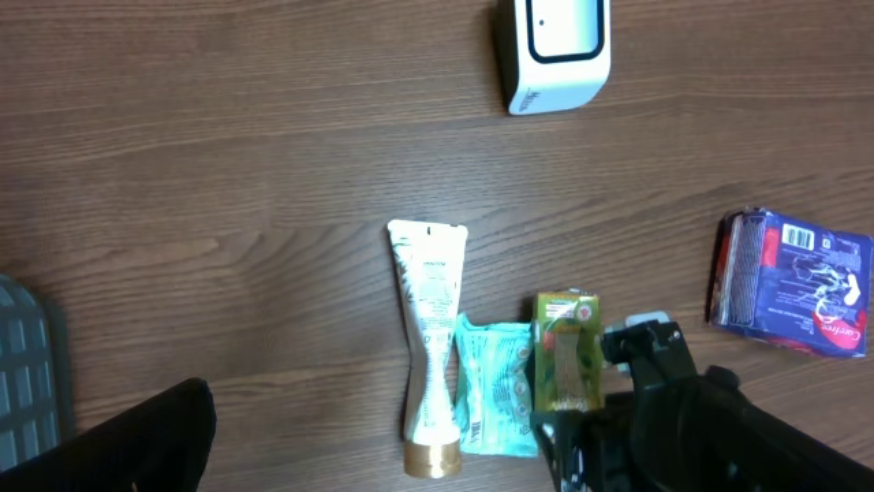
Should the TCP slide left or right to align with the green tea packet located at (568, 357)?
right
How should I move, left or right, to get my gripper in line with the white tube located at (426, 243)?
left
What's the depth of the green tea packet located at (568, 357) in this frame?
approx. 38.4 centimetres
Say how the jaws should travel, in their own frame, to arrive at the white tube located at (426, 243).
1.1 centimetres left, 9.7 centimetres down, 28.1 centimetres forward
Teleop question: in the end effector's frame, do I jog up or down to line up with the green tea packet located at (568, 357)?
down
